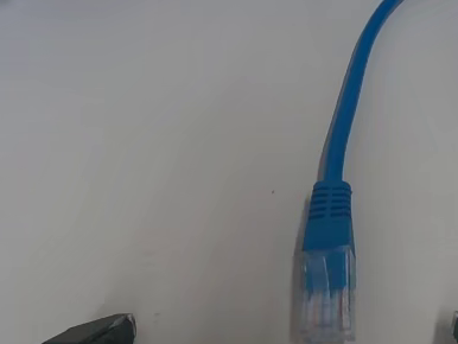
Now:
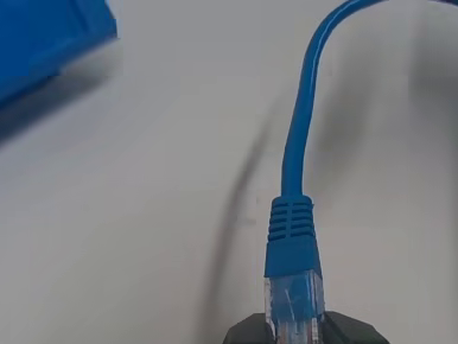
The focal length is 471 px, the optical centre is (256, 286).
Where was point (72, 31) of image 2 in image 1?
out of view
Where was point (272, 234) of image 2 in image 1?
on the gripper
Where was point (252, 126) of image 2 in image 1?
out of view
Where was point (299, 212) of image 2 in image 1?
on the gripper
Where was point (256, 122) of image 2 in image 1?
out of view
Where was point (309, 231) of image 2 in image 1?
on the gripper
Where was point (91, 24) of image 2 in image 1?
out of view
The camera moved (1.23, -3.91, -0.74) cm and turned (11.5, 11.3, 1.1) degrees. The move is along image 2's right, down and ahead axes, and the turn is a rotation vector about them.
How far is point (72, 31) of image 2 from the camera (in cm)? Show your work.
Same point in image 1: out of view, so can't triangulate
Depth by eye ≈ 18.3 cm
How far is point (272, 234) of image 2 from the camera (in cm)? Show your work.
Same point in image 1: it moves with the camera, so can't triangulate
Depth by eye ≈ 10.5 cm
